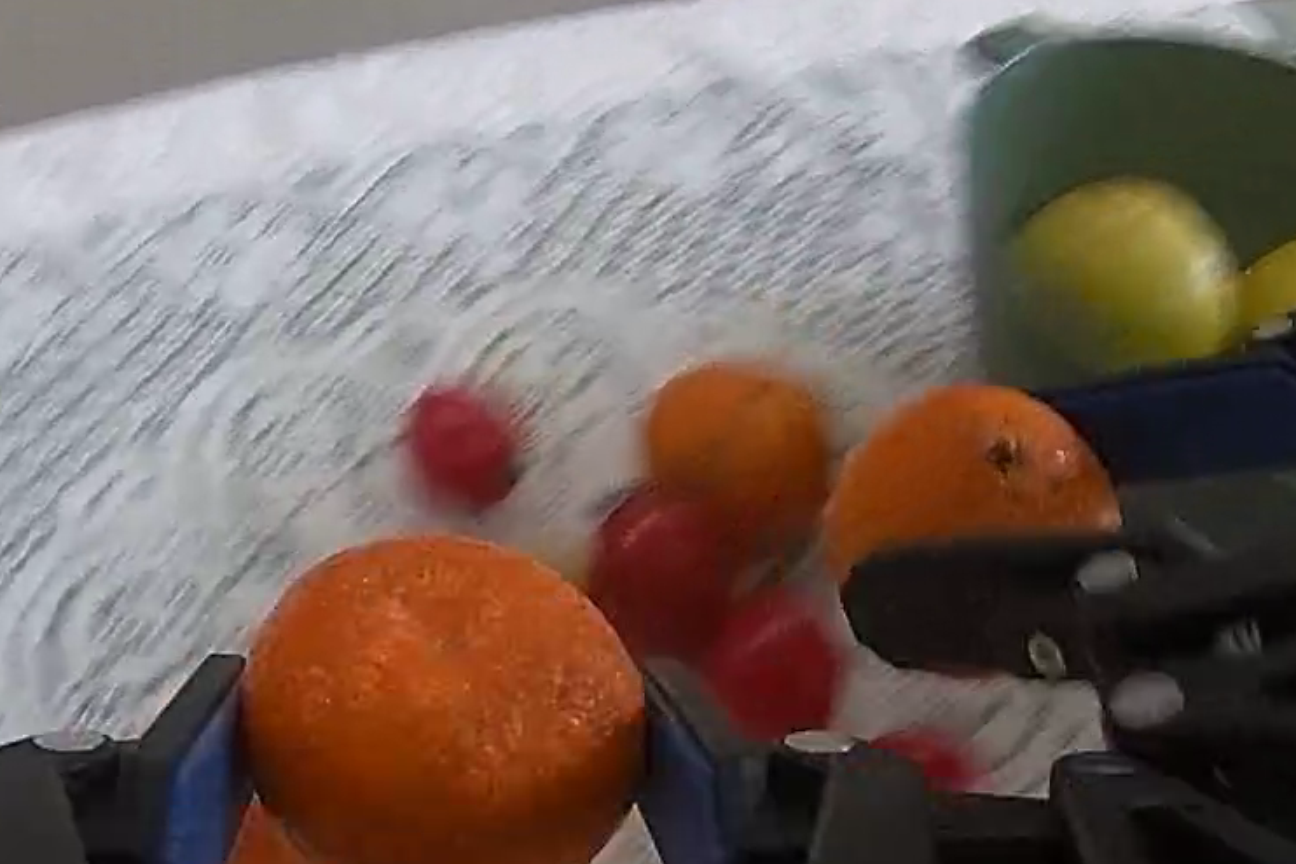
### Would it be incorrect to say the small red fruit at 463,437 sits farther from the lens than the orange at 444,706?
no

### With only the camera's flash lighting them and equally reflective surfaces, which should I tell someone will look brighter, the orange at 444,706 or the small red fruit at 463,437?
the orange

